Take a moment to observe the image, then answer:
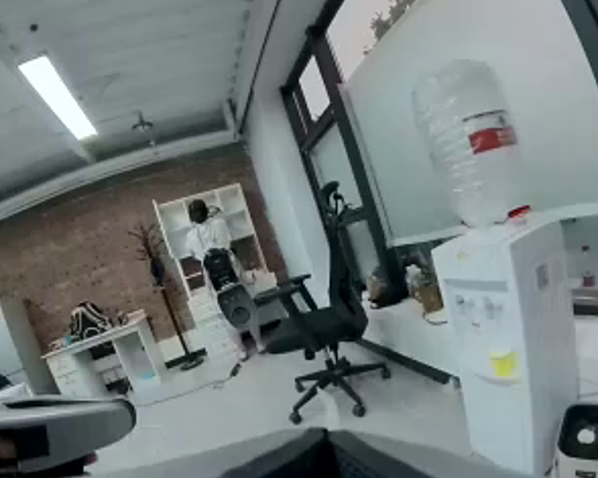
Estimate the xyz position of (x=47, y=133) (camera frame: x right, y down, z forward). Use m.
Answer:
(-2.561, -1.144, 2.681)

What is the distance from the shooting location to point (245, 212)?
12.691 feet

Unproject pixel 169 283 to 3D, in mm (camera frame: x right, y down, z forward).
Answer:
(-1572, 516, 3585)

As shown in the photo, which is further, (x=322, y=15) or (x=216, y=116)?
(x=216, y=116)

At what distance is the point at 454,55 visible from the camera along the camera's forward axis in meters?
1.286

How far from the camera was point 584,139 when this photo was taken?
83.4 centimetres

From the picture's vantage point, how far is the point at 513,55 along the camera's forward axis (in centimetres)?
100.3

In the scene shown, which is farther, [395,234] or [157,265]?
[157,265]

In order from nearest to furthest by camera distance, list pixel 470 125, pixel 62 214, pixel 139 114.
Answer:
1. pixel 470 125
2. pixel 139 114
3. pixel 62 214

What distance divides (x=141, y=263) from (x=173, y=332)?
3.087ft

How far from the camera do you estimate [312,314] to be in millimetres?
1780

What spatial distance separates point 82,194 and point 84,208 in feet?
0.614

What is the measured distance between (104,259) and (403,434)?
376.9cm

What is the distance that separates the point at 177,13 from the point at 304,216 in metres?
2.120

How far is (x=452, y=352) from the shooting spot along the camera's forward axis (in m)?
1.370

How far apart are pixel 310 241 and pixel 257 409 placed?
1752 millimetres

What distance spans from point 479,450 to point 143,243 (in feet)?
12.435

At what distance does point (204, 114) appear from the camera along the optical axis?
3797 millimetres

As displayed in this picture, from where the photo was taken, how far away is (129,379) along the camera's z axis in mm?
3028

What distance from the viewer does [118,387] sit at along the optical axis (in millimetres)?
3211

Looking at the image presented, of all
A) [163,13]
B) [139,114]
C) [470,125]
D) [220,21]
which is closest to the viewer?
[470,125]

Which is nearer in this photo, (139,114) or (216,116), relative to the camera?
(139,114)

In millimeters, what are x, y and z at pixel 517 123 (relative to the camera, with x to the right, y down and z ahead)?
(894, -511, 1090)
